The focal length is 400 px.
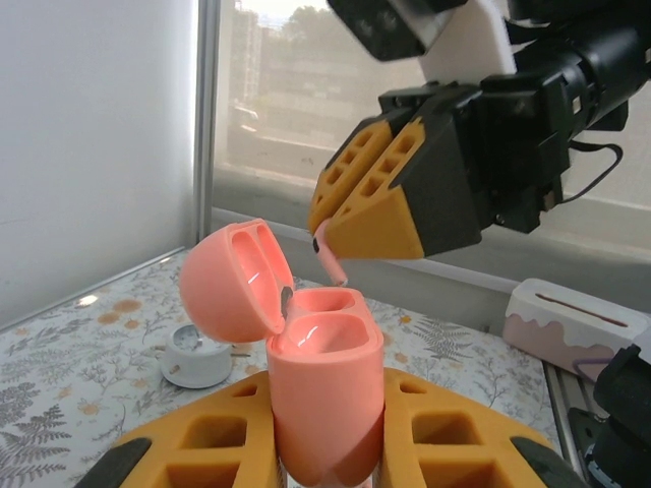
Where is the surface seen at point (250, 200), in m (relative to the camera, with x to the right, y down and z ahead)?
(-0.164, -0.102, 0.936)

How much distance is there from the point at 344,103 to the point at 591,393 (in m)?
0.648

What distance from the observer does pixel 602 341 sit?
1.878 ft

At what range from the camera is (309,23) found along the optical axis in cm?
77.5

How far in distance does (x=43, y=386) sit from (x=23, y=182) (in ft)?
0.980

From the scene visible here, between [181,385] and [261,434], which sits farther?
[181,385]

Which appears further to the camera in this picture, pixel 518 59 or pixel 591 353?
pixel 591 353

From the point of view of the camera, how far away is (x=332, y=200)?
189mm

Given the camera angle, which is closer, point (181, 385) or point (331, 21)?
point (181, 385)

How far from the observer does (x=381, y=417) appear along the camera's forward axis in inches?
2.77

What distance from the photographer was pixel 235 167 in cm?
92.3

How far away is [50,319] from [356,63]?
26.67 inches

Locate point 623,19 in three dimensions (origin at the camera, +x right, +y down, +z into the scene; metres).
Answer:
(0.155, -0.116, 0.205)

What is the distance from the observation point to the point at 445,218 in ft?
0.553

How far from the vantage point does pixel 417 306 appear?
851 millimetres

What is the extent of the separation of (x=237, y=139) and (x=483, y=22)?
2.601 ft

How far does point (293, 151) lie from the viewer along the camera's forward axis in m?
0.867
